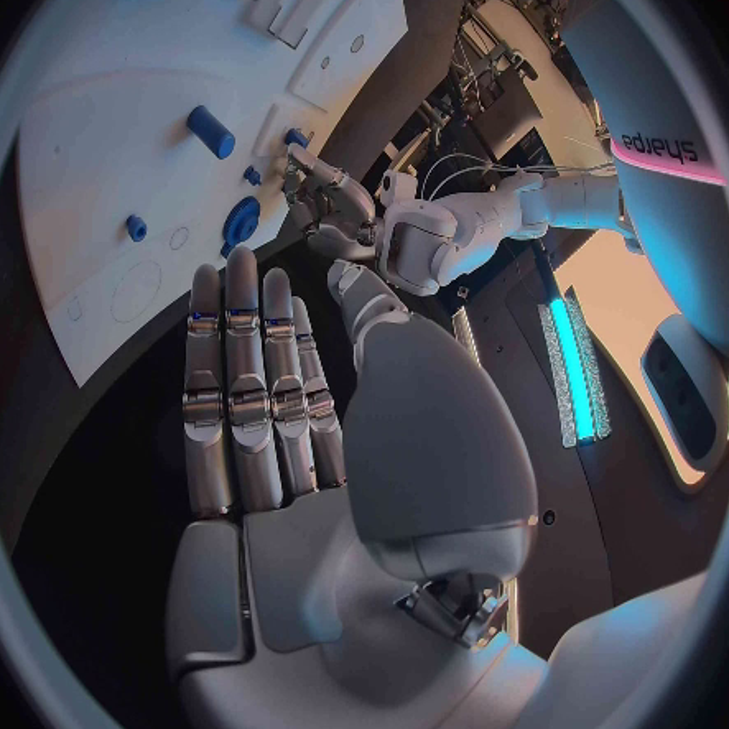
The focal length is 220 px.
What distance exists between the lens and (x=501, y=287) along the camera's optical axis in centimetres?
225.4

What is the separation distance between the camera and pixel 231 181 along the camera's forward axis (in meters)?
0.184

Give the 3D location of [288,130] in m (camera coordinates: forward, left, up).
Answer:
(0.192, 0.086, 0.218)

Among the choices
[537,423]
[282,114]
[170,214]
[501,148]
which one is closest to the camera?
[170,214]

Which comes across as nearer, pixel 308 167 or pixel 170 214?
pixel 170 214

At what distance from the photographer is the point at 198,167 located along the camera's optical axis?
12.8 centimetres

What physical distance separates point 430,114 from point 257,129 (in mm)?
1366

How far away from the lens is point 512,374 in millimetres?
1727

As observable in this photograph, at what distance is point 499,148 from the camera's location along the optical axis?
98.6 cm

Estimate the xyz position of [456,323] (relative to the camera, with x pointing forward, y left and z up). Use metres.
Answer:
(2.780, -1.222, 0.430)

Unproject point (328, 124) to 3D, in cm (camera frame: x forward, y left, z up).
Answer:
(25.2, 5.1, 28.7)

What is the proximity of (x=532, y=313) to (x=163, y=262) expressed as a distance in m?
2.431

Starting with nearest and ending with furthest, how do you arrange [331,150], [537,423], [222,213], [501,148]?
1. [222,213]
2. [331,150]
3. [501,148]
4. [537,423]

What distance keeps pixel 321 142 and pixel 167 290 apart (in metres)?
0.287

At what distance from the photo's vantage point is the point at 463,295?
9.488 feet

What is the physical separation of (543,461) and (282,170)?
6.218 ft

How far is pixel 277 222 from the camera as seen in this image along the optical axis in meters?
0.376

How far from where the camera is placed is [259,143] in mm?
173

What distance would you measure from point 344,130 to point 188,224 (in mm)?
308

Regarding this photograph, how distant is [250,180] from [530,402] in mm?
1987

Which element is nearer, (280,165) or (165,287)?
(165,287)

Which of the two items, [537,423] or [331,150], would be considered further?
[537,423]

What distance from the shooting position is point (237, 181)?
7.65 inches
